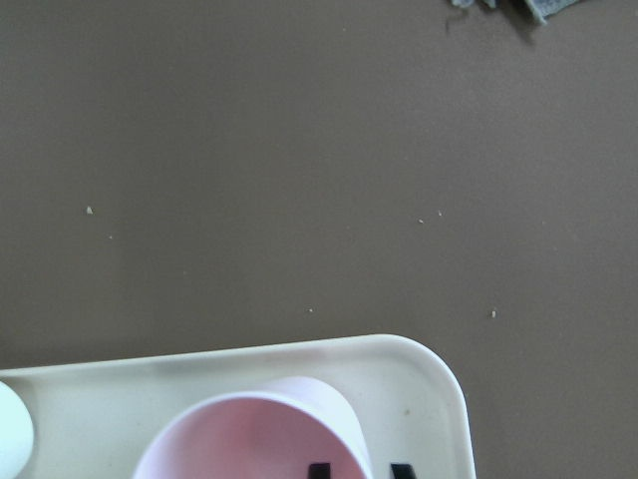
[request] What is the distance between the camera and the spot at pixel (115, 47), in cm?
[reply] 25.4 centimeters
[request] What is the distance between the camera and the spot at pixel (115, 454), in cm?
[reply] 22.5 centimeters
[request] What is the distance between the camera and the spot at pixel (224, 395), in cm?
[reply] 21.0 centimeters
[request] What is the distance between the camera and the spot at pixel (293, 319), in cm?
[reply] 22.3 centimeters
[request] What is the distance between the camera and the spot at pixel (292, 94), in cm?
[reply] 23.7 centimeters
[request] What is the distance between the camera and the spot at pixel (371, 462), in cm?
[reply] 20.9 centimeters
